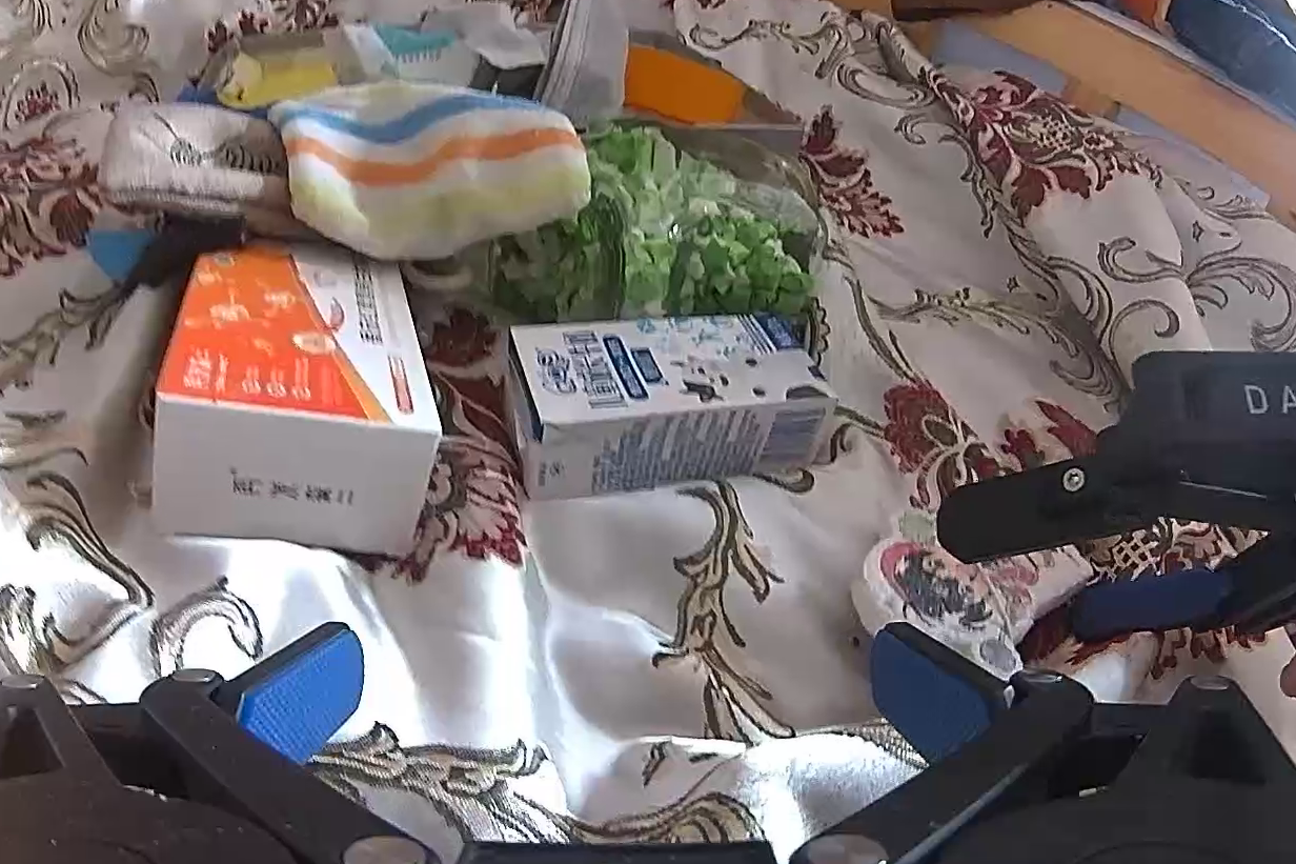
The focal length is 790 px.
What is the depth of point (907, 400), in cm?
30.9
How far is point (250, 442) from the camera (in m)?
0.186
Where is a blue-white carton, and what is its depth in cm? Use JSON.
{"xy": [670, 400], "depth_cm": 26.6}
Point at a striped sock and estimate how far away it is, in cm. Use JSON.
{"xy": [428, 163], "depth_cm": 28.1}
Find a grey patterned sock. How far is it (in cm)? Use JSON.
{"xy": [186, 158], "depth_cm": 24.4}
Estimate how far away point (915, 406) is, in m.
0.308
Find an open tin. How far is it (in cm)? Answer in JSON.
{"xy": [682, 83], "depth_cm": 46.2}
